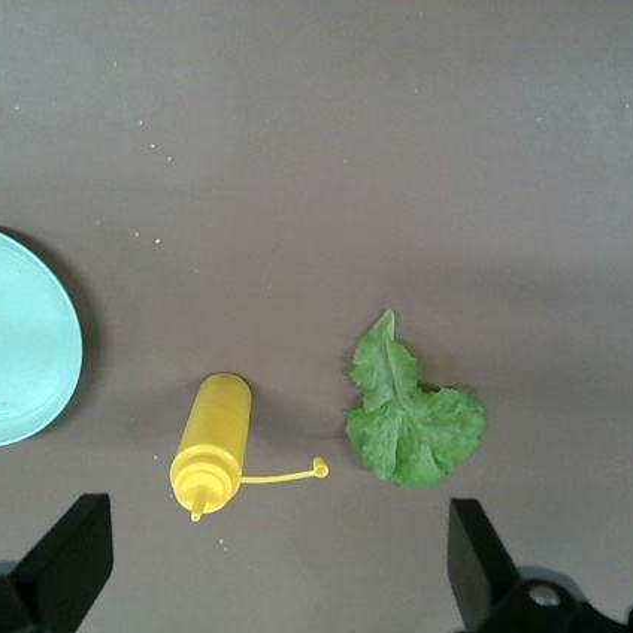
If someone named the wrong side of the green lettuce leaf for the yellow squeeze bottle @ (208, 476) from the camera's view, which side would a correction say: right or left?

left

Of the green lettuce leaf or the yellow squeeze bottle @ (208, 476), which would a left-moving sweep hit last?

the yellow squeeze bottle

